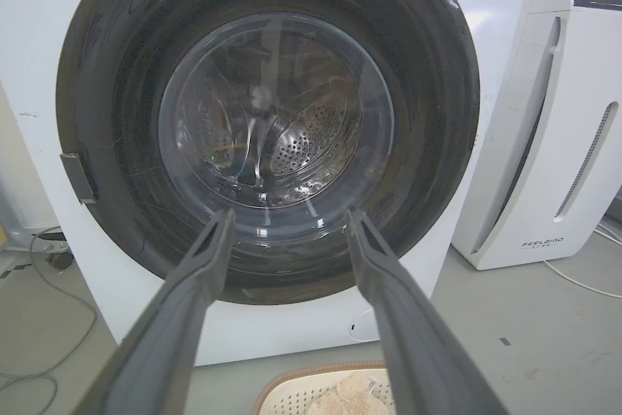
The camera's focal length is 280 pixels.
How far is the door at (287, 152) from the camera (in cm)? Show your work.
Real span ≈ 48.6 cm
Opposite edges: (67, 152), (470, 152)
Span in pixels = 470 - 67 = 403 px
Depth = focal length · real span / span in pixels = 280 · 48.6 / 403 = 33.8 cm
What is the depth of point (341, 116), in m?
0.403
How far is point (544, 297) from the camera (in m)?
0.751
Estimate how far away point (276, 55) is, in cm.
33.8
